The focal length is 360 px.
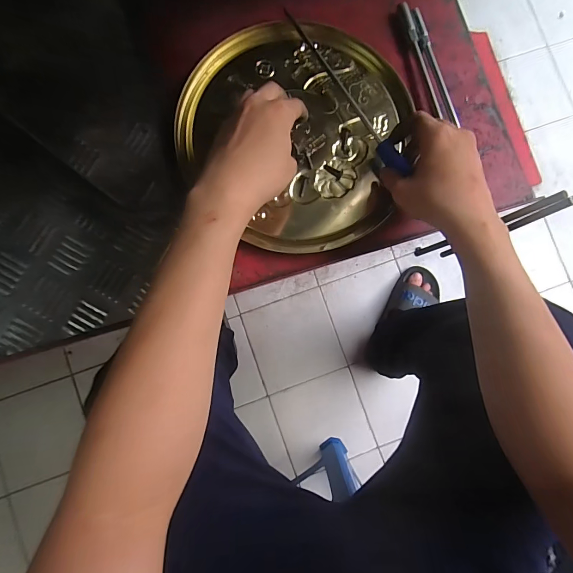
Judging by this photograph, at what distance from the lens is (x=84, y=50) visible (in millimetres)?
428

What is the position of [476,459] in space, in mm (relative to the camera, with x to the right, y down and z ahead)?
(216, 197, 411)

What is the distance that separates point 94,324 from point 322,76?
0.37 meters

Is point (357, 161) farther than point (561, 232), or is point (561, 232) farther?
point (561, 232)

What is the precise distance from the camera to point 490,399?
32.2cm

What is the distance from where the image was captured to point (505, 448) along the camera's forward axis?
31.5cm

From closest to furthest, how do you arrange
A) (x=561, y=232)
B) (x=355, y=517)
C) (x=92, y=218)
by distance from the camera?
(x=92, y=218) → (x=355, y=517) → (x=561, y=232)

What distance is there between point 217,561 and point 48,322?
0.987ft

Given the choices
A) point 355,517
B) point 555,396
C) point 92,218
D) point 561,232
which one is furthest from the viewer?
point 561,232

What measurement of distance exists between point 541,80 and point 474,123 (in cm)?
71.8

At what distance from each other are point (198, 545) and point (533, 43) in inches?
48.88

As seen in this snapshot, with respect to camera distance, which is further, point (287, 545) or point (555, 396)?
point (287, 545)

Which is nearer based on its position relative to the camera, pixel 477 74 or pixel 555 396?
pixel 555 396

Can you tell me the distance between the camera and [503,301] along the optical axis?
11.42 inches

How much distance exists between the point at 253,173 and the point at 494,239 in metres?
0.20

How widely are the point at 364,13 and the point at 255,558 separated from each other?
63.2cm

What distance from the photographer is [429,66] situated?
40.8cm

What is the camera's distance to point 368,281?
0.85 m

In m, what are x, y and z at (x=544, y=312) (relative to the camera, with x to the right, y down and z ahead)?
(0.206, 0.021, 0.289)

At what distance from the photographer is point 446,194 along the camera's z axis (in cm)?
29.9

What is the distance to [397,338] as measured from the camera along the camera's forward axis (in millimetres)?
699

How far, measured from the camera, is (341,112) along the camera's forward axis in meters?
0.40

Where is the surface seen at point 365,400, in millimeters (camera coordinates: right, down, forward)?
(181, 260, 824)
